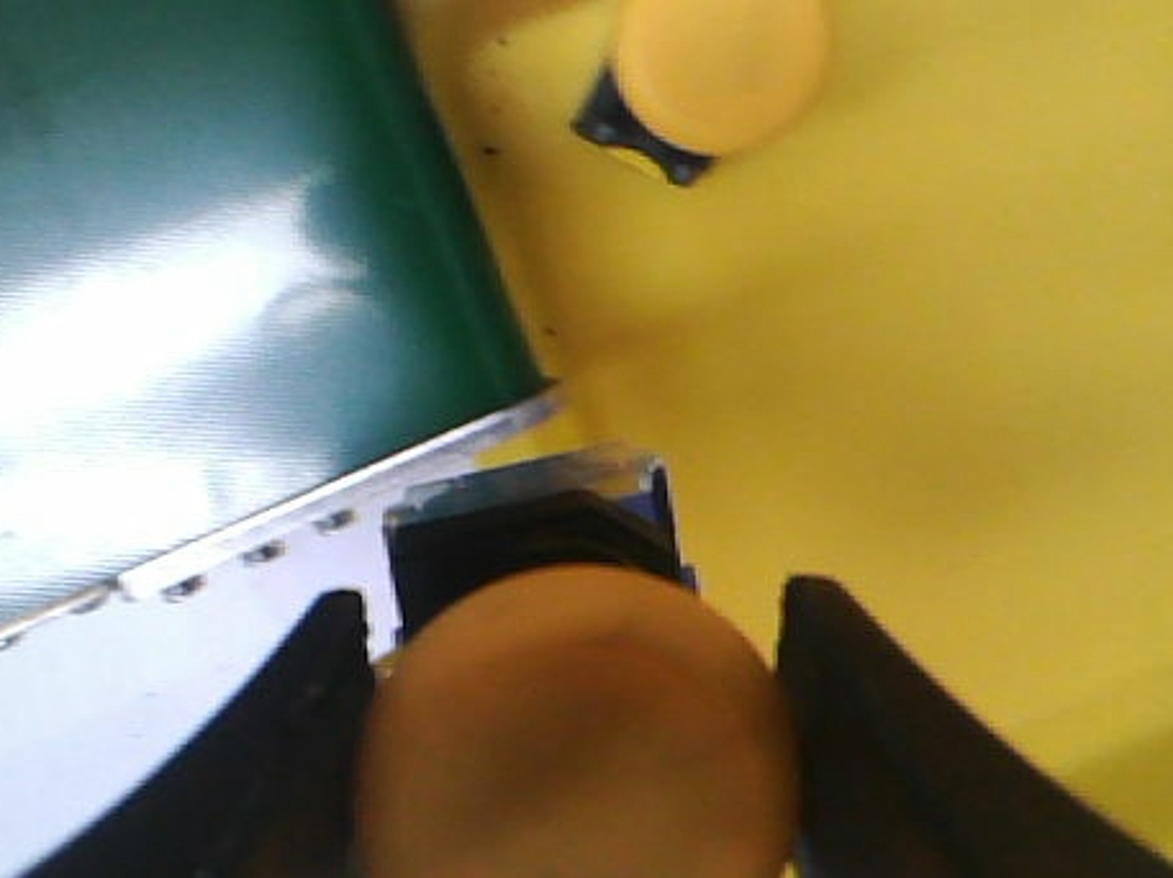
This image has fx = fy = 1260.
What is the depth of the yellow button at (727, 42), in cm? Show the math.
True size ≈ 3.7 cm
Endpoints: (618, 24), (828, 59)
Size in pixels = √((828 − 618)² + (59 − 24)²) = 213 px
Distance = focal length × true size / size in pixels = 1260 × 3.7 / 213 = 21.9 cm
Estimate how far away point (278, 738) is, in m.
0.086
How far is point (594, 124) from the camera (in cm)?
25.1
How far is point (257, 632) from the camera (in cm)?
28.9
